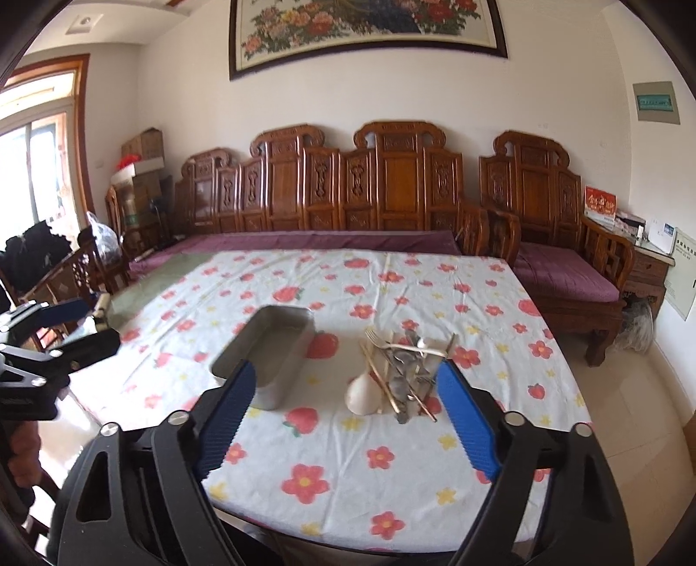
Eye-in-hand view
Say which is nearer to the lens: the strawberry-and-flower cloth at (348, 479) or the white ceramic spoon at (360, 394).
the strawberry-and-flower cloth
Which of these is closer to the viewer: the matching armchair at (547, 226) or the empty rectangular metal tin at (279, 387)?
the empty rectangular metal tin
width of the white ceramic spoon at (360, 394)?
6 cm
